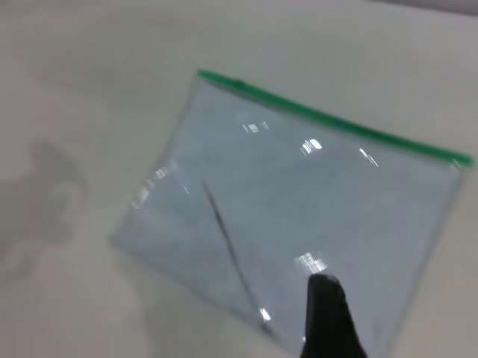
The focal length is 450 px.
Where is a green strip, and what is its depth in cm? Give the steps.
Pixel: (237, 86)
Endpoints: (198, 75), (472, 164)
Apparent size = sqrt((472 - 198)^2 + (164 - 75)^2) = 288 px
Real size ≈ 28.7 cm
Distance from the camera = focal length * real size / apparent size = 450 * 28.7 / 288 = 44.8 cm
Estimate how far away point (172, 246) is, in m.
0.45
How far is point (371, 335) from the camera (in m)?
0.37
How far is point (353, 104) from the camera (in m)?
0.44
